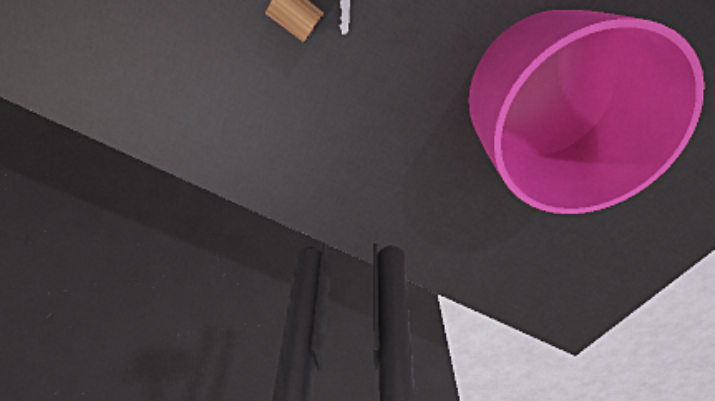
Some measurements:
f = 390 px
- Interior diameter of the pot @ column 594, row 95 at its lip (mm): 139
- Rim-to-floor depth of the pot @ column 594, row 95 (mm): 96
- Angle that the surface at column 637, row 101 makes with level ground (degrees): 88
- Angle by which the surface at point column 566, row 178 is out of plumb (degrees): 1
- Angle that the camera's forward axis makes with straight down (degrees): 31
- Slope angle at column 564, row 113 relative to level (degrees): 0
